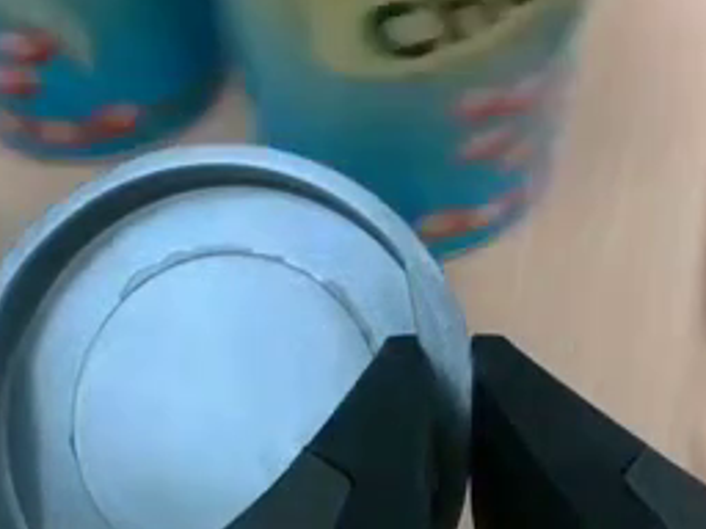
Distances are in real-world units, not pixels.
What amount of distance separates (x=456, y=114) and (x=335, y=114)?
0.019m

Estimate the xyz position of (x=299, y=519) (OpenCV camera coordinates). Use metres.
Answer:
(-0.004, 0.018, 0.064)

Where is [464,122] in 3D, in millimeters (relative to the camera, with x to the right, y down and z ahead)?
(17, -22, 139)

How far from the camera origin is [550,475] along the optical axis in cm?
7.1

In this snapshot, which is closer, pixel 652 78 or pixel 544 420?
pixel 544 420

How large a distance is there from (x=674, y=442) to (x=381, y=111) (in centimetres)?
8.3

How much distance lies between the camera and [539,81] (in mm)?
139

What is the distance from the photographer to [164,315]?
115mm

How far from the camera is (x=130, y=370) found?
0.375 feet

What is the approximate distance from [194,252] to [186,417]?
0.021 m

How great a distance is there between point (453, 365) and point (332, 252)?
0.077ft

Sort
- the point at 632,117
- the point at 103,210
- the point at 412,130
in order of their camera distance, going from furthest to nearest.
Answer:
the point at 632,117 → the point at 412,130 → the point at 103,210

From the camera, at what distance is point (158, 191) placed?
0.382 ft

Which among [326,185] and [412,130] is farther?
[412,130]

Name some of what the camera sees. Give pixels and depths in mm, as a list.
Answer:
- teal can [175, 381]: 113 mm

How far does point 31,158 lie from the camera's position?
7.58 inches

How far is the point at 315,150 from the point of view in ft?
0.497

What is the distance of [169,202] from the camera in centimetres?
11.7
